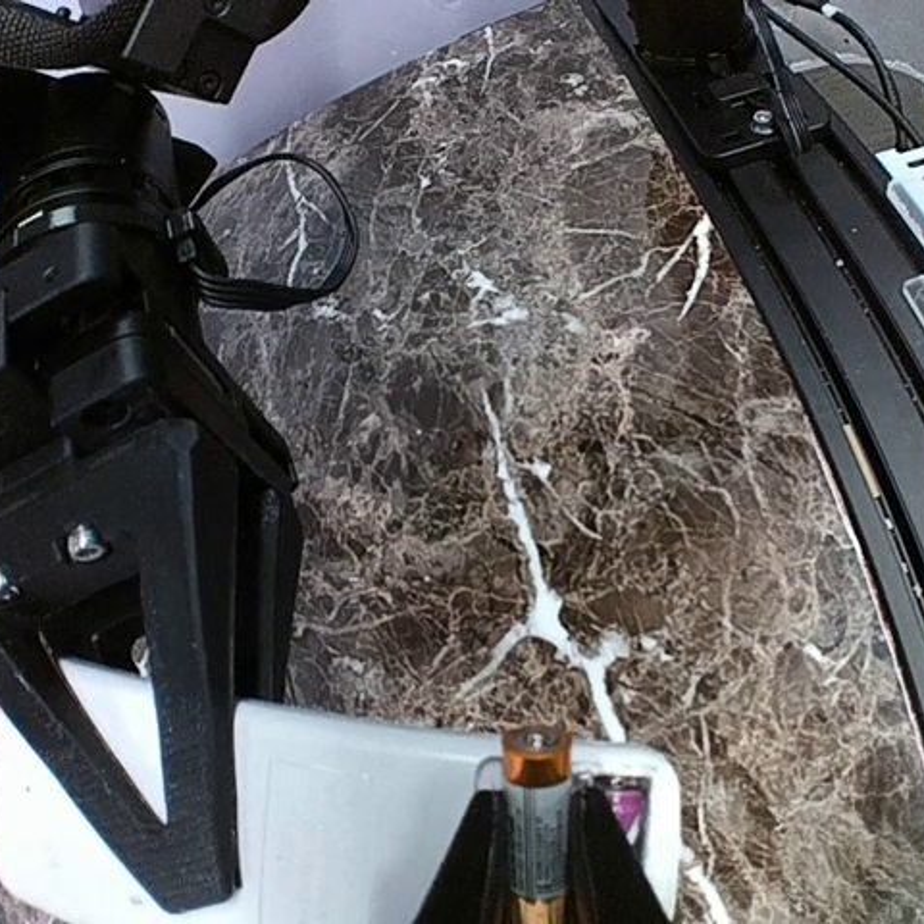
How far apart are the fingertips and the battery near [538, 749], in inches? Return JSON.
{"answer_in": 0.6}
